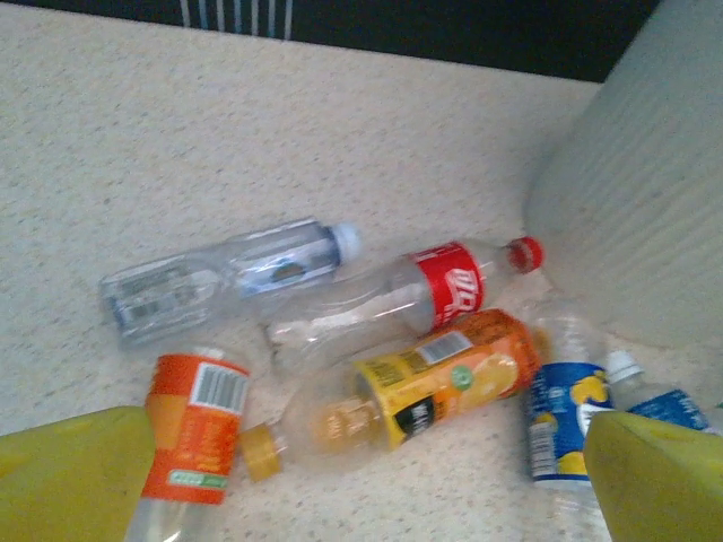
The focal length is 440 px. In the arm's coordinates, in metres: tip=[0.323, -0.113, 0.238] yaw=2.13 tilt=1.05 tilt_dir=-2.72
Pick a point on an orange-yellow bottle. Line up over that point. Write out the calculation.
Orange-yellow bottle: at (357, 409)
Spot straight below the gripper: (287, 504)
Offset right in the picture ~ 0.032 m
Offset up in the picture ~ 0.047 m
Picture right, in the arm's axes = (cos(yaw), sin(yaw)) = (cos(2.13), sin(2.13)) = (-0.531, 0.848)
Picture up, in the arm's axes = (-sin(yaw), cos(yaw)) = (-0.848, -0.531)
Move = offset right * picture right + offset up * picture up = 0.032 * (-0.531, 0.848) + 0.047 * (-0.848, -0.531) = (-0.057, 0.002) m
Goal = tip + move = (0.323, -0.113) + (-0.057, 0.002) = (0.266, -0.111) m
Length of the move = sqrt((-0.057)**2 + 0.002**2) = 0.057 m
Lined up to begin with (within 0.02 m)? 0.057 >= 0.02, so no
